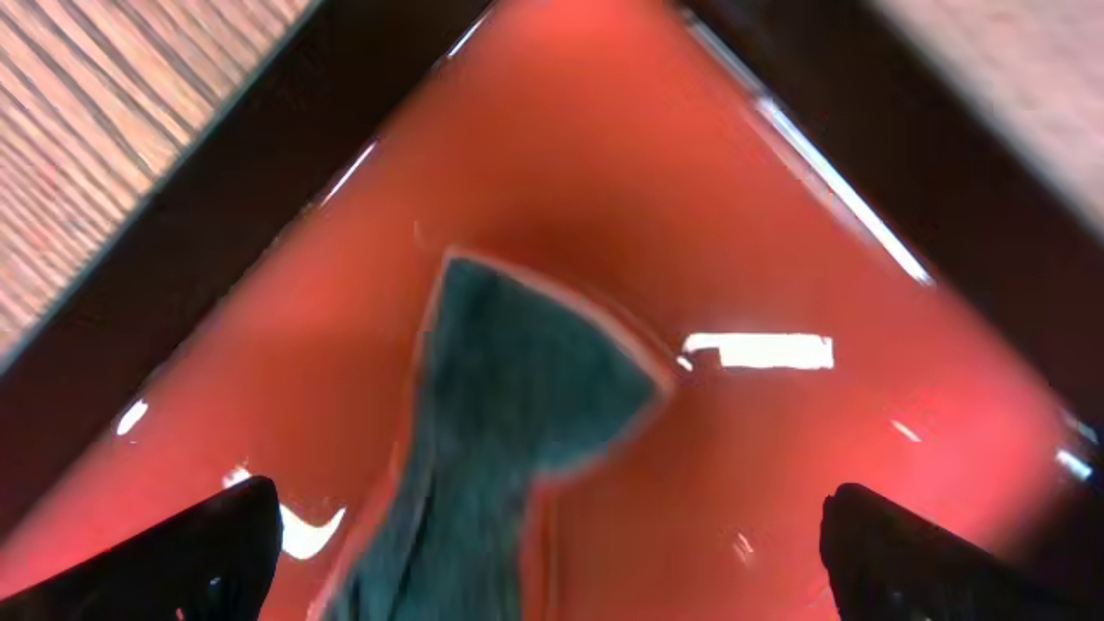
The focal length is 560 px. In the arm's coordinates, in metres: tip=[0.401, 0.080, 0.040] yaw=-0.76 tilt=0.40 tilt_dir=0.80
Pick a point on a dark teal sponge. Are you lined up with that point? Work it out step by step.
Dark teal sponge: pixel (518, 413)
Going straight down, the gripper lands at: (549, 448)
Gap right in the picture: about -0.007 m
Gap up in the picture: about 0.009 m
Picture right, in the arm's axes = (cos(yaw), sin(yaw)) = (cos(-0.76), sin(-0.76)) = (0.725, -0.689)
Picture up, in the arm's axes = (-sin(yaw), cos(yaw)) = (0.689, 0.725)
Move = gap right * picture right + gap up * picture up = -0.007 * (0.725, -0.689) + 0.009 * (0.689, 0.725) = (0.001, 0.011) m
Target = tip + move = (0.401, 0.080) + (0.001, 0.011) = (0.402, 0.091) m
Distance to move = sqrt(0.001^2 + 0.011^2) = 0.011 m
Lined up (within 0.02 m)? 0.011 < 0.02, so yes
